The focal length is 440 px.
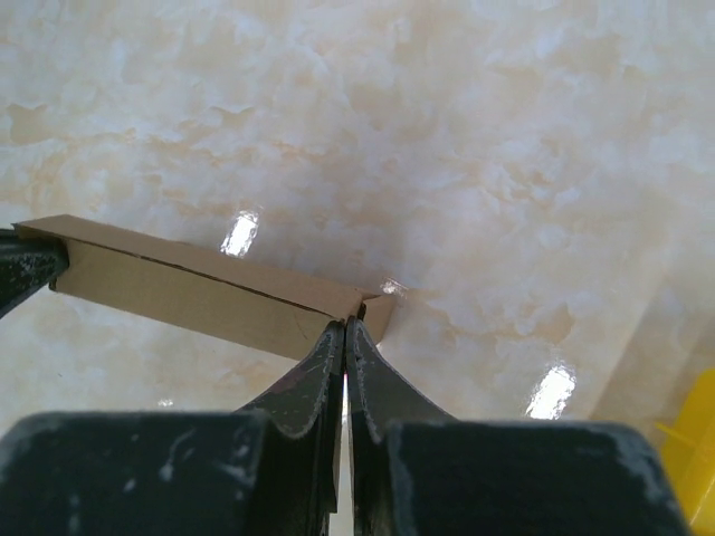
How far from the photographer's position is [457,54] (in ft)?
0.776

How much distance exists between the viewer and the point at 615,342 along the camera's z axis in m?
0.212

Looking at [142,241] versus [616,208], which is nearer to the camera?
[142,241]

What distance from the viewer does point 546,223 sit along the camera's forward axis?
222mm

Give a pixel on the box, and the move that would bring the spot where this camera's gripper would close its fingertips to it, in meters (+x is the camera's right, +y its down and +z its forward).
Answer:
[191,285], offset (-0.058, -0.015, 0.013)

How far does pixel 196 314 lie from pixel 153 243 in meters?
0.037

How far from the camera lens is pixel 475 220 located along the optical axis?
229mm

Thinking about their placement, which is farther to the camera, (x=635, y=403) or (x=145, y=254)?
(x=635, y=403)

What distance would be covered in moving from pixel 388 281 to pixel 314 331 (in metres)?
0.090

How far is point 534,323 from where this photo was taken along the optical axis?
0.720 feet

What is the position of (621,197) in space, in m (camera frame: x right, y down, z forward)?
(0.132, -0.037, 0.216)

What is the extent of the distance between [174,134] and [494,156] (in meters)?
0.189

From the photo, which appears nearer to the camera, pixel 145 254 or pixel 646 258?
pixel 145 254

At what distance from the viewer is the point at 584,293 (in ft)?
0.709

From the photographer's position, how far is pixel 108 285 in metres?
0.173

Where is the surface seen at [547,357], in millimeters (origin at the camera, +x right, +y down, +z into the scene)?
(95, 43, 217)

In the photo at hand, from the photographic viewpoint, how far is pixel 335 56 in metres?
0.250

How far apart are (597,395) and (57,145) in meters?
0.351
